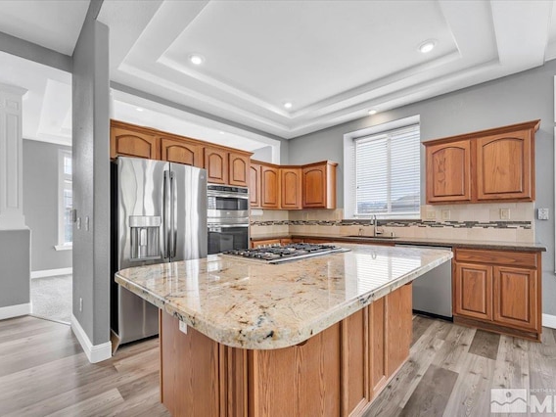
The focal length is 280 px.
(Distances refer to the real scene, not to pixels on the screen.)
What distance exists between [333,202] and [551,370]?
3.27 metres

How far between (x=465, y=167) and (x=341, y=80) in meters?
1.84

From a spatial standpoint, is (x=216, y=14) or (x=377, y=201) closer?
(x=216, y=14)

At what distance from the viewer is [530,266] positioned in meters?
2.62

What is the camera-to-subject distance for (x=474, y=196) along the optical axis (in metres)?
3.19

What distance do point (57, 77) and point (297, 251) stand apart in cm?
327

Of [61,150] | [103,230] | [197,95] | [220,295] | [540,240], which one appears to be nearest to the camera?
[220,295]

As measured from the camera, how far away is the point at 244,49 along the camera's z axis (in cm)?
297

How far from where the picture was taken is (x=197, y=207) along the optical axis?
3.19 metres

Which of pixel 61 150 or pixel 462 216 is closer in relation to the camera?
pixel 462 216

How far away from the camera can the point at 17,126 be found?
11.4 ft

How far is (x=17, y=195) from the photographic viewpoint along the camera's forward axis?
3.50m

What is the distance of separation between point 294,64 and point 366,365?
308 centimetres

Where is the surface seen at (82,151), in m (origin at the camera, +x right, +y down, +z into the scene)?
(-1.85, -0.54, 2.66)

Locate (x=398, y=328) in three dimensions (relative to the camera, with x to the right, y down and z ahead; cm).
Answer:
(85, 85, 198)

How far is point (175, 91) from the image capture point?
360 cm

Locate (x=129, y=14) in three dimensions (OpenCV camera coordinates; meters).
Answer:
(-1.19, -1.55, 2.25)

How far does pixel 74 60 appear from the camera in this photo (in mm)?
2936

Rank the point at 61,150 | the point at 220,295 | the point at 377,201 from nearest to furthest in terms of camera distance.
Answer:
the point at 220,295 → the point at 377,201 → the point at 61,150

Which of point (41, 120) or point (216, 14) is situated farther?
point (41, 120)

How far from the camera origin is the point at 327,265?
1513 mm

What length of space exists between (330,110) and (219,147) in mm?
1830

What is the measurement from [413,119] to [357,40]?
1.73m
